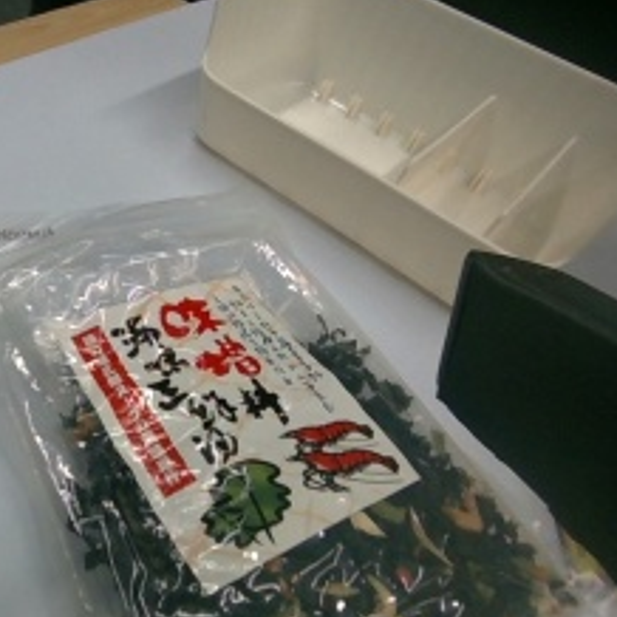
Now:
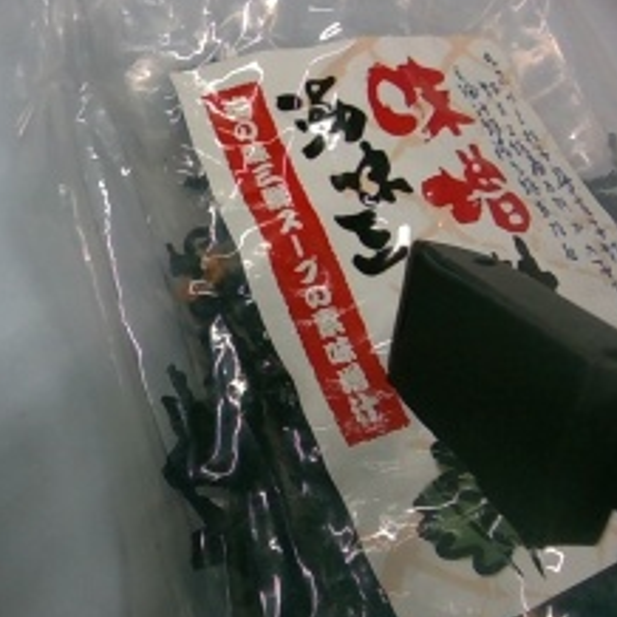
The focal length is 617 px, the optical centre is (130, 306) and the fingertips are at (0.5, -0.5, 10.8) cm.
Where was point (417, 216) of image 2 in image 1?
[193, 377]
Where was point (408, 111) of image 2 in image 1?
[185, 324]
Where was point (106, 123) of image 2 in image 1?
[21, 359]
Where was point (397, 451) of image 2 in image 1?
[191, 496]
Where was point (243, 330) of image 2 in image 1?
[103, 449]
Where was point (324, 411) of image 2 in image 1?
[150, 483]
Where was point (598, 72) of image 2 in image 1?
[308, 283]
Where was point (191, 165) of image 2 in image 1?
[68, 372]
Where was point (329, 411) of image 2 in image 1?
[153, 482]
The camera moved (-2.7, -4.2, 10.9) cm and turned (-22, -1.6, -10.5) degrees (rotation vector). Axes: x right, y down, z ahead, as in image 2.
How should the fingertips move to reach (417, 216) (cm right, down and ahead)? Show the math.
In image 1: (193, 377)
Lens distortion: small
Corrected for the turn = (193, 377) rotated by (22, 1.6, 10.5) degrees = (220, 149)
Disparity in x = 220 - 417 = -197 px
Pixels from centre = 220 - 130 = 90 px
Depth = (focal length * move right - pixels from centre * move ahead) / disparity = (617 * (-2.7) - 90 * 10.9) / (-197) = (-1665.9 - 981) / (-197) = -2646.9 / (-197) = 13.4 cm
Right of the camera = (x - centre x) * depth / focal length = (417 - 130) * 13.4 / 617 = 6.2 cm
Down from the camera = (y - centre y) * depth / focal length = (216 - 306) * 13.4 / 617 = -2.0 cm
Offset = (right, down, depth) - fingertips = (6.2, -2.0, 13.4) - (0.5, -0.5, 10.8) = (5.7, -1.5, 2.6) cm
Is that point where the fingertips would close? no
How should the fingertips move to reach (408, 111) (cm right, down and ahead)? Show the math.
In image 1: (185, 324)
Lens distortion: small
Corrected for the turn = (185, 324) rotated by (22, 1.6, 10.5) degrees = (225, 91)
Disparity in x = 225 - 408 = -183 px
Pixels from centre = 225 - 130 = 95 px
Depth = (focal length * move right - pixels from centre * move ahead) / disparity = (617 * (-2.7) - 95 * 10.9) / (-183) = (-1665.9 - 1035.5) / (-183) = -2701.4 / (-183) = 14.8 cm
Right of the camera = (x - centre x) * depth / focal length = (408 - 130) * 14.8 / 617 = 6.7 cm
Down from the camera = (y - centre y) * depth / focal length = (111 - 306) * 14.8 / 617 = -4.7 cm
Offset = (right, down, depth) - fingertips = (6.7, -4.7, 14.8) - (0.5, -0.5, 10.8) = (6.2, -4.2, 4.0) cm
Is that point where the fingertips would close? no
